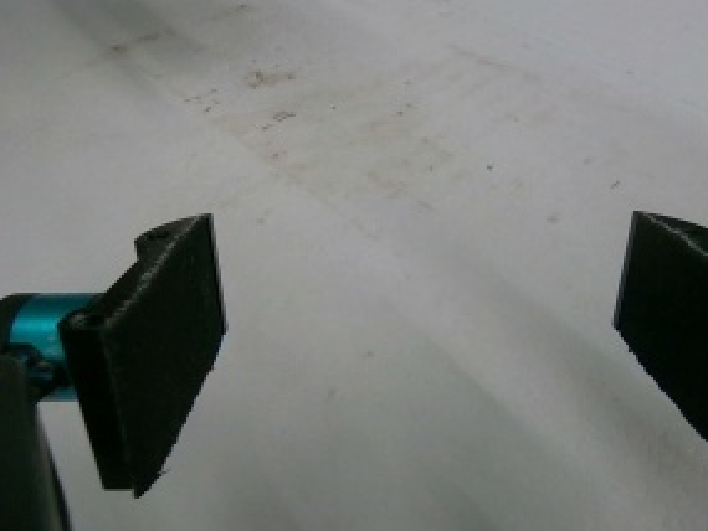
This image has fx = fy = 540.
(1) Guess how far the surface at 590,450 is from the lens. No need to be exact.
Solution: It's 12cm away.
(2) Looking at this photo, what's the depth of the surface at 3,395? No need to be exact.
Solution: The depth is 6cm.
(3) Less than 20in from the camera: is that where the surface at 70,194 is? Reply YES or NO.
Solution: YES
